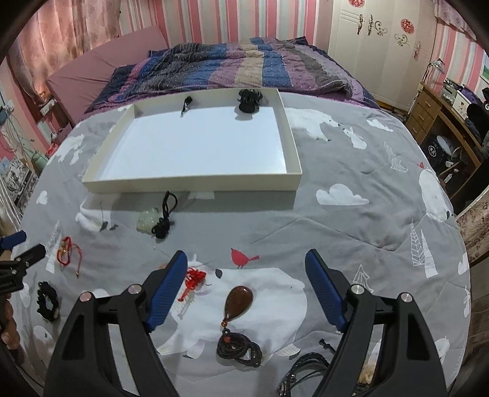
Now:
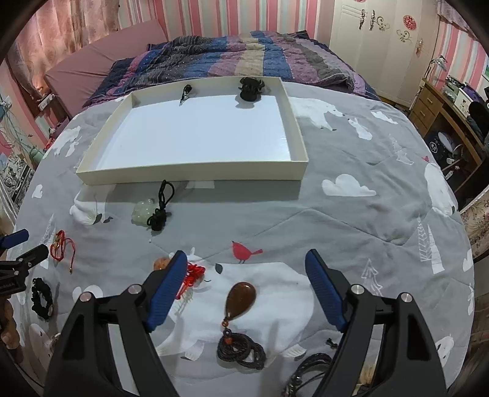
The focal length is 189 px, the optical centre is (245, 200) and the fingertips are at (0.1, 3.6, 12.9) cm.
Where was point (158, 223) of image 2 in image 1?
[163, 231]
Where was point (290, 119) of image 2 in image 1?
[286, 131]
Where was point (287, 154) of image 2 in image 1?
[283, 166]
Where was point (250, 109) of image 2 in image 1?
[248, 121]
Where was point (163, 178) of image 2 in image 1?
[166, 189]
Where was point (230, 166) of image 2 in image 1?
[229, 179]
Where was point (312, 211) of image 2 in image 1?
[306, 220]
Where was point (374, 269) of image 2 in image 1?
[366, 274]
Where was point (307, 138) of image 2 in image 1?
[303, 150]
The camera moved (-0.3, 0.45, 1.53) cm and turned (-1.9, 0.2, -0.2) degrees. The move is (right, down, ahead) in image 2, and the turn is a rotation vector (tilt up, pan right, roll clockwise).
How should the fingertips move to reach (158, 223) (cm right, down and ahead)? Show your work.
In image 1: (163, 231)
Lens distortion: small
With the camera's turn undone = (163, 231) rotated by (1.9, -0.2, 0.2) degrees = (163, 224)
Parallax in x = 163 - 158 = 5 px, too small to triangulate
Depth: about 18.7 cm
Right of the camera: about -9.3 cm
Down from the camera: about 2.5 cm
From the fingertips = (right, down, depth) - fingertips = (-9.3, 2.5, 18.7) - (0.1, 3.6, 12.9) = (-9.4, -1.1, 5.8) cm
Between the fingers? no
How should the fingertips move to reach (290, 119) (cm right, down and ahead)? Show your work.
In image 1: (286, 131)
Lens distortion: small
With the camera's turn undone = (286, 131) rotated by (1.9, -0.2, 0.2) degrees = (286, 124)
Parallax in y = 124 - 119 = 5 px, too small to triangulate
Depth: about 25.5 cm
Right of the camera: about 6.7 cm
Down from the camera: about -12.0 cm
From the fingertips = (right, down, depth) - fingertips = (6.7, -12.0, 25.5) - (0.1, 3.6, 12.9) = (6.6, -15.6, 12.6) cm
Between the fingers? no
